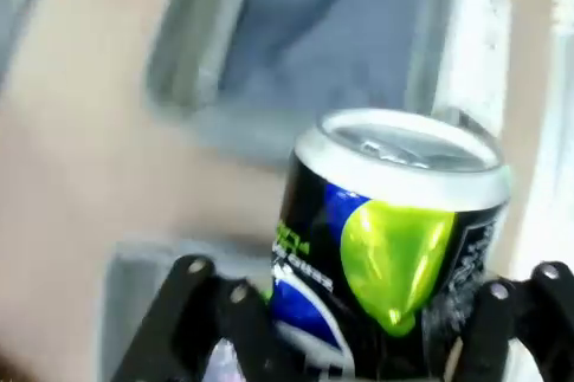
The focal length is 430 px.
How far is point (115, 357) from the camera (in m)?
0.27
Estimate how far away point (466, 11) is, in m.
0.30
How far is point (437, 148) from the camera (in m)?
0.11
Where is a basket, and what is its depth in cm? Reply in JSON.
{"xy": [198, 45], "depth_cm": 35.2}
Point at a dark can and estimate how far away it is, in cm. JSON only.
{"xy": [386, 235], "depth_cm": 8.7}
